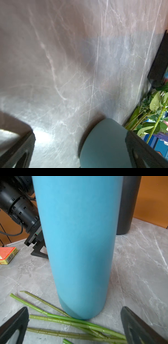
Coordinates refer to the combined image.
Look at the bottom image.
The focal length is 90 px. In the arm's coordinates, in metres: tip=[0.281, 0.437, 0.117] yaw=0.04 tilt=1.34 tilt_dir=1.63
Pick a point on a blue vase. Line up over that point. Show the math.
Blue vase: pixel (78, 248)
Going straight down, the gripper lands at: (79, 338)
Gap right in the picture ≈ 0.007 m
Gap up in the picture ≈ 0.032 m
Picture right, in the arm's axes = (cos(yaw), sin(yaw)) = (cos(0.04), sin(0.04)) = (0.999, 0.040)
Picture up, in the arm's axes = (-sin(yaw), cos(yaw)) = (-0.040, 0.999)
Move = gap right × picture right + gap up × picture up = 0.007 × (0.999, 0.040) + 0.032 × (-0.040, 0.999) = (0.006, 0.032) m
New position = tip + move = (0.281, 0.437) + (0.006, 0.032) = (0.287, 0.469) m
Length of the move = √(0.006² + 0.032²) = 0.033 m
Lined up before the move (within 0.02 m)? 0.033 ≥ 0.02, so no
